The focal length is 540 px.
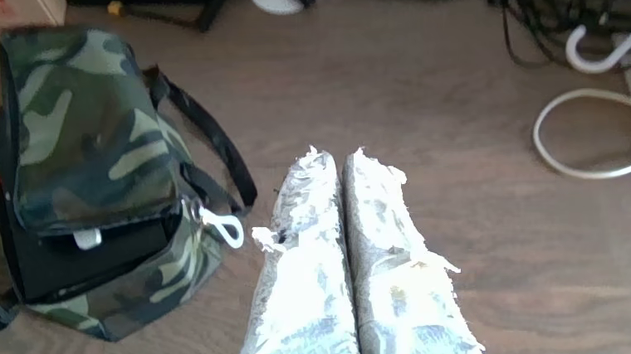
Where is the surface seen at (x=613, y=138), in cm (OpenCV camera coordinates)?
(42.4, -5.5, 78.2)

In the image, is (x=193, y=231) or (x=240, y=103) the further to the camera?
(x=240, y=103)

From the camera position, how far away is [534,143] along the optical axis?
0.78 metres

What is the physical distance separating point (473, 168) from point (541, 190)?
0.10 metres

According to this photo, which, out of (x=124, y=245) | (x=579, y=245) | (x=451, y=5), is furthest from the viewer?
(x=451, y=5)

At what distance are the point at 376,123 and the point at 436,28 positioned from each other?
204 millimetres

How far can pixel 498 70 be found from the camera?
2.754 ft

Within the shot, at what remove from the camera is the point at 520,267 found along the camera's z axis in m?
0.70

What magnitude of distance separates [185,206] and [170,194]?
0.02 m

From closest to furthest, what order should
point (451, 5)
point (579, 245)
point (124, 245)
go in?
point (124, 245), point (579, 245), point (451, 5)

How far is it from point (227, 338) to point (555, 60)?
0.64m

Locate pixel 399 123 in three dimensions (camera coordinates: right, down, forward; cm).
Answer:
(12.4, -7.9, 80.4)

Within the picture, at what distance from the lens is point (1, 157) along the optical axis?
0.61m

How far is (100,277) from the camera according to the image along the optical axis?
562mm

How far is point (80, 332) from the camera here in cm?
67.8

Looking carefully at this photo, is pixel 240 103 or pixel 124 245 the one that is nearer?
pixel 124 245

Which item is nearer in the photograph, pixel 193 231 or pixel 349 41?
pixel 193 231

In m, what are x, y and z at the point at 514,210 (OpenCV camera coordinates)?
(0.270, 0.046, 0.739)

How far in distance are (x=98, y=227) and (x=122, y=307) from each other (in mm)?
112

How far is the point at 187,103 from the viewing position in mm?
814

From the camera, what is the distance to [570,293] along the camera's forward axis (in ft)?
2.25

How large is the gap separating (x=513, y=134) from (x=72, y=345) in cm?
67.2

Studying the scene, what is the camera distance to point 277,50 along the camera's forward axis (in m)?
0.87
